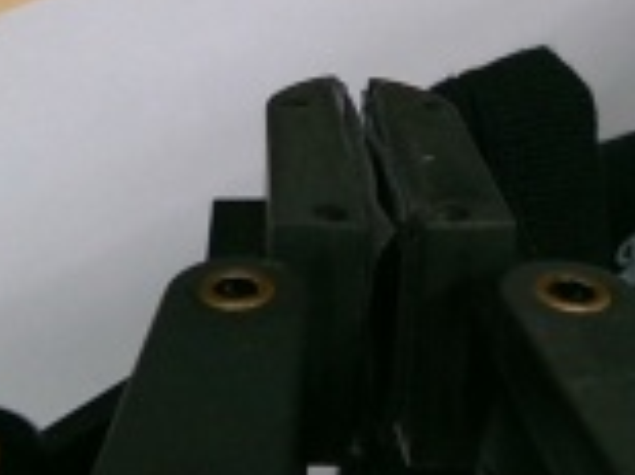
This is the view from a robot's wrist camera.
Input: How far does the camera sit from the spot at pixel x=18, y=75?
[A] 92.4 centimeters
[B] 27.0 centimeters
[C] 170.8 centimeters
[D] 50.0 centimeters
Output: [B]
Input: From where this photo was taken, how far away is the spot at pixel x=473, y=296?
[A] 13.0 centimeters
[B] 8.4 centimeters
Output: [B]
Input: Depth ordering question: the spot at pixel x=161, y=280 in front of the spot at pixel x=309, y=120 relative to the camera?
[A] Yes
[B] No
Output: [B]
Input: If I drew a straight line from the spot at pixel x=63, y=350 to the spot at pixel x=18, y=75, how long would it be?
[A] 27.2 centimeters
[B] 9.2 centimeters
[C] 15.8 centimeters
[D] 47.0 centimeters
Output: [B]
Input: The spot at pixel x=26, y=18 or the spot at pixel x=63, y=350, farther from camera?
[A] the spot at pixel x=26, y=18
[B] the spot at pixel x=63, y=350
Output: [A]
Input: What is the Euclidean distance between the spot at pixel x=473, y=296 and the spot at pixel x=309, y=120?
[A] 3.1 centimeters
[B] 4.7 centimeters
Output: [A]
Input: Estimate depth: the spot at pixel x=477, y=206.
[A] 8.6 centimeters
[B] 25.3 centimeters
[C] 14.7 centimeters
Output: [A]
